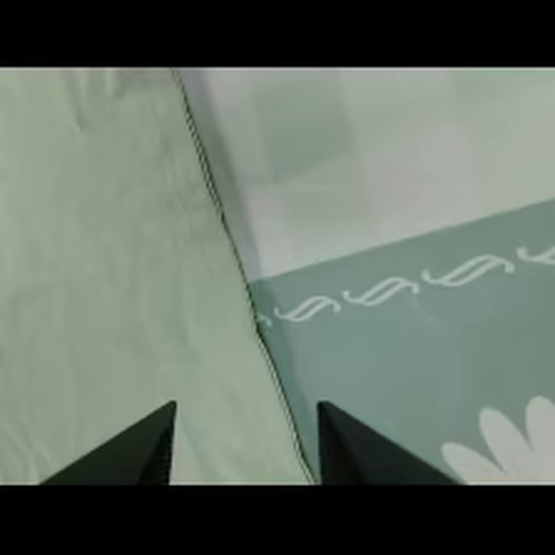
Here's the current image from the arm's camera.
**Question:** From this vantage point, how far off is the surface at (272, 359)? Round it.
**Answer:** Estimated at 11 inches.

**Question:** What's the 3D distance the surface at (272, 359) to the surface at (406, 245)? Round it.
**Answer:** Just about 3 inches.

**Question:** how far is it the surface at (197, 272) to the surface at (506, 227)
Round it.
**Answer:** About 6 inches.

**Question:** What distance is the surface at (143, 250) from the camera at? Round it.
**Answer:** Approximately 12 inches.

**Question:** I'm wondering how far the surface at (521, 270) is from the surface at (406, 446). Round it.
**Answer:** 4 inches or so.

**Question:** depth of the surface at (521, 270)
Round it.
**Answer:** Its depth is about 9 inches.

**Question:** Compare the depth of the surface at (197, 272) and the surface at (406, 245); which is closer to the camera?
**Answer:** The surface at (406, 245).

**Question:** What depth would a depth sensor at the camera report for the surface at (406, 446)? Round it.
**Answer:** About 10 inches from the camera.

